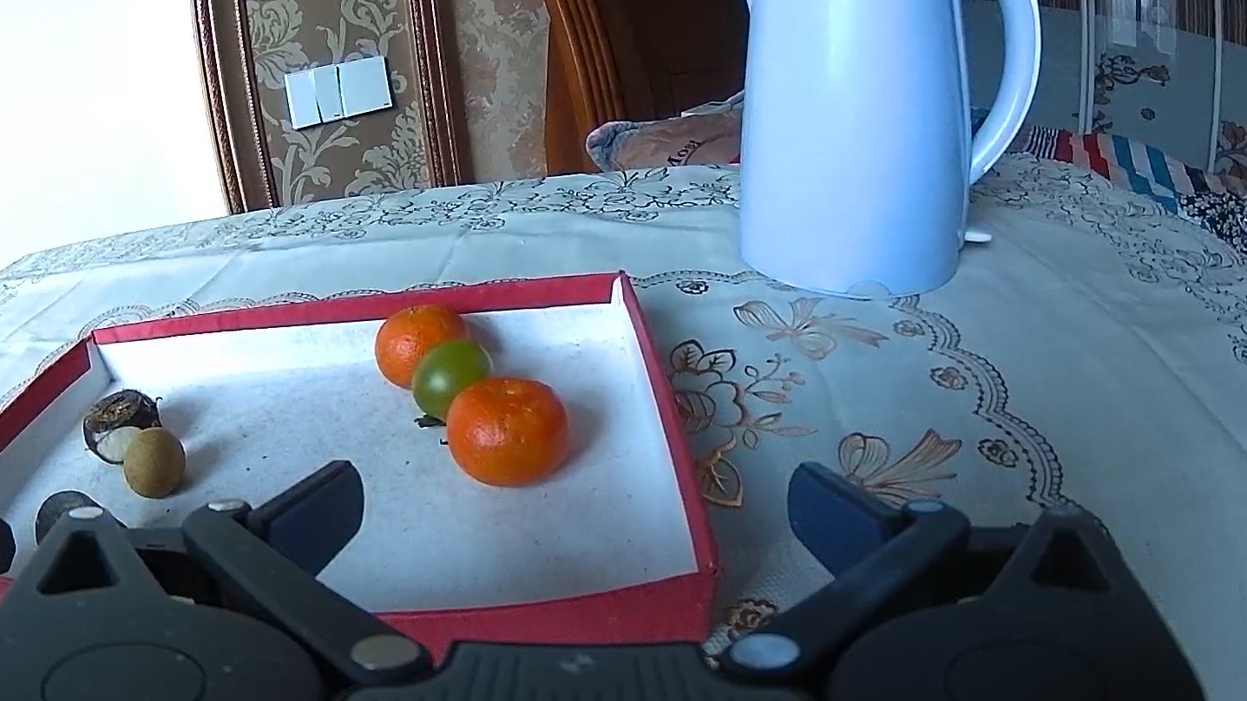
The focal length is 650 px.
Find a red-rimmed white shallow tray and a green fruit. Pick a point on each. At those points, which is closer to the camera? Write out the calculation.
Red-rimmed white shallow tray: pixel (596, 553), depth ≈ 19.6 cm
Green fruit: pixel (452, 364), depth ≈ 25.2 cm
Depths: 19.6 < 25.2
Closer: red-rimmed white shallow tray
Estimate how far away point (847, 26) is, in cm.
30.4
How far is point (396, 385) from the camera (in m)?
0.28
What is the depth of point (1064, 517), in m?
0.07
